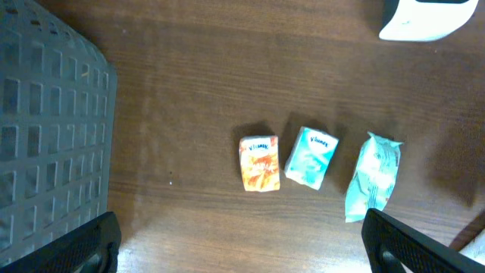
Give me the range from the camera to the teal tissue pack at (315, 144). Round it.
The teal tissue pack at (315, 144) sits about 13 inches away.
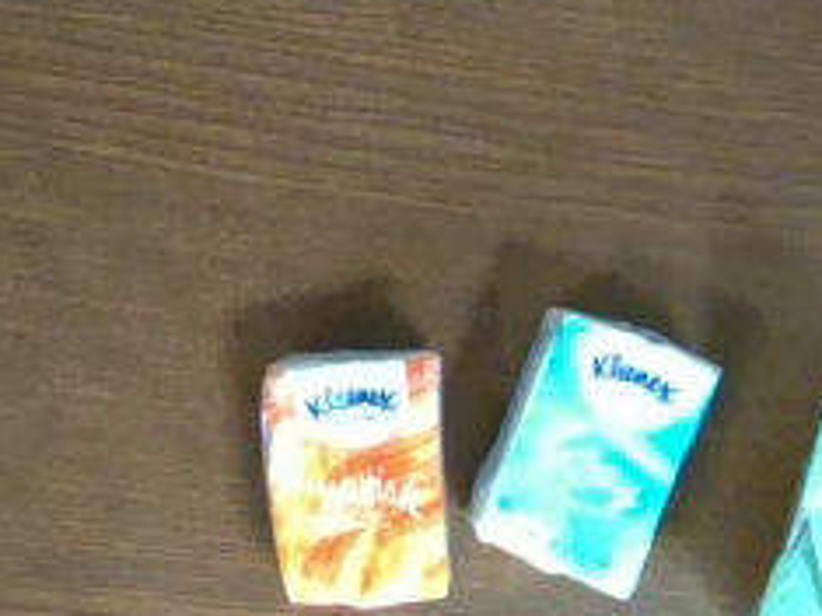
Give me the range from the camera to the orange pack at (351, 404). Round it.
The orange pack at (351, 404) sits about 14 inches away.
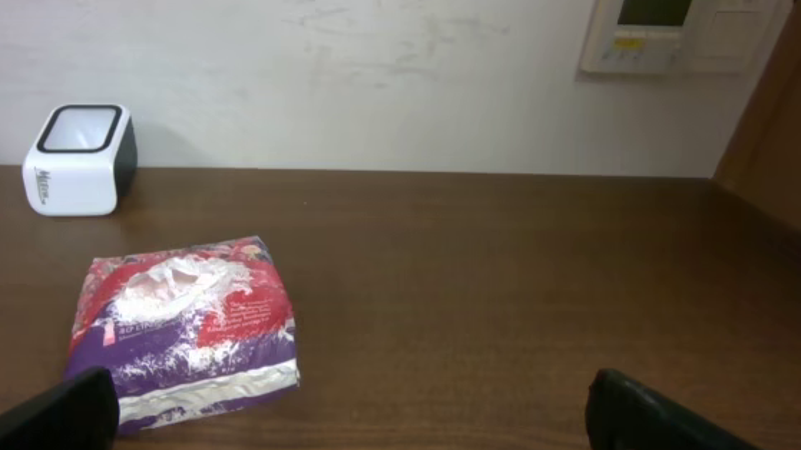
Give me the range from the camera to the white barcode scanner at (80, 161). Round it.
The white barcode scanner at (80, 161) sits about 19 inches away.
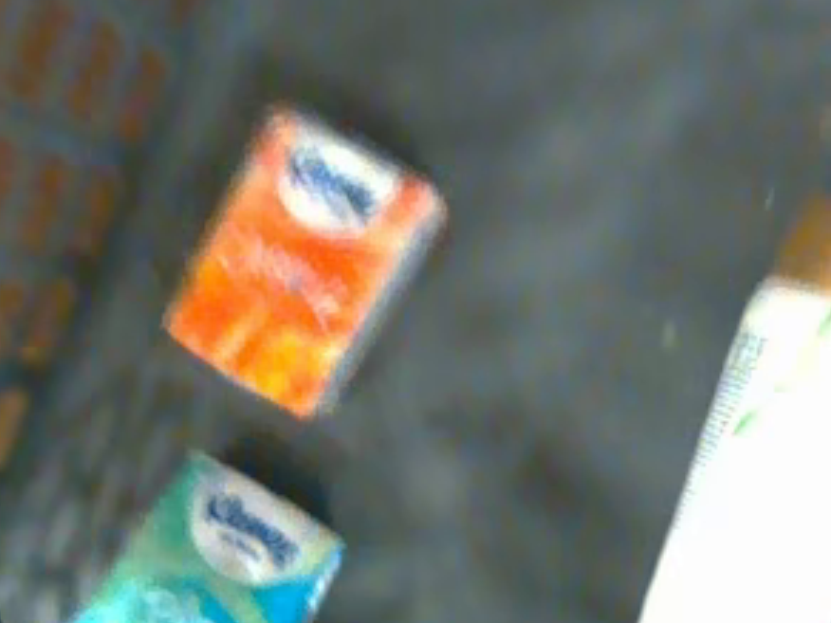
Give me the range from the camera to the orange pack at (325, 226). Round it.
The orange pack at (325, 226) sits about 10 inches away.
